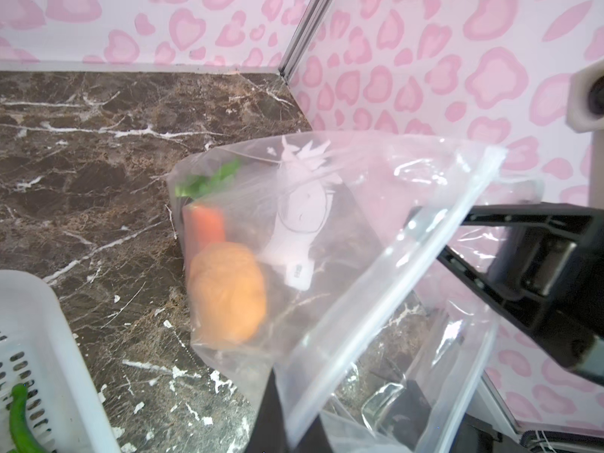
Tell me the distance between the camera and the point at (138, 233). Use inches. 13.6 inches
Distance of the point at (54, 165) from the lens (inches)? 12.7 inches
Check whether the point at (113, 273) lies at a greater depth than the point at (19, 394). yep
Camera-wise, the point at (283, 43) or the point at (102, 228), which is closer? the point at (102, 228)
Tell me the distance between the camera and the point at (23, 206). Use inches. 11.3 inches
